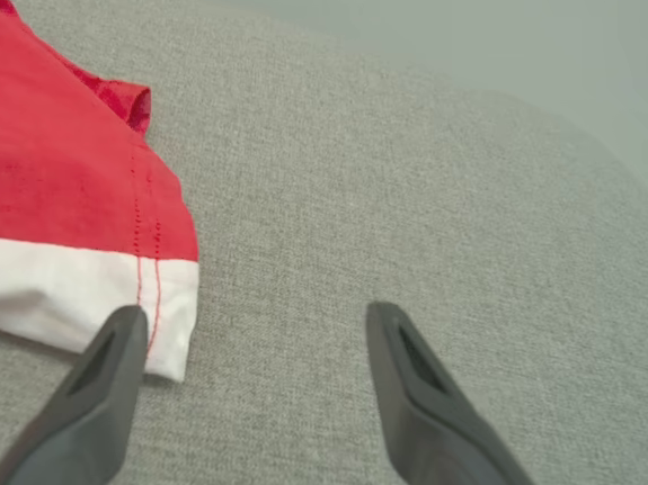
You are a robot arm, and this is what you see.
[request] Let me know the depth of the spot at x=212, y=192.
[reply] It's 0.201 m away.
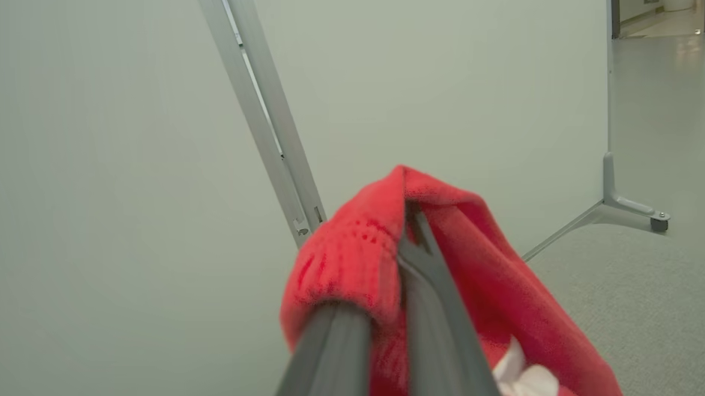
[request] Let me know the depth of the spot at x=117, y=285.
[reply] It's 0.584 m away.
